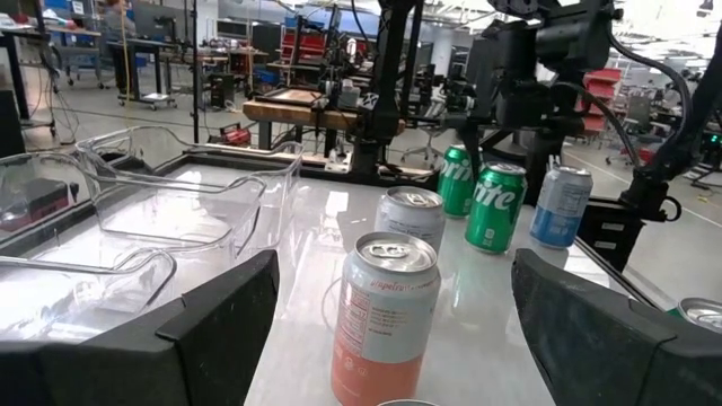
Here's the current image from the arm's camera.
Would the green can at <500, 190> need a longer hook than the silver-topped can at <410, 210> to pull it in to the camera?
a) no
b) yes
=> b
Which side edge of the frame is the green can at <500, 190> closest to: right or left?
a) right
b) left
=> a
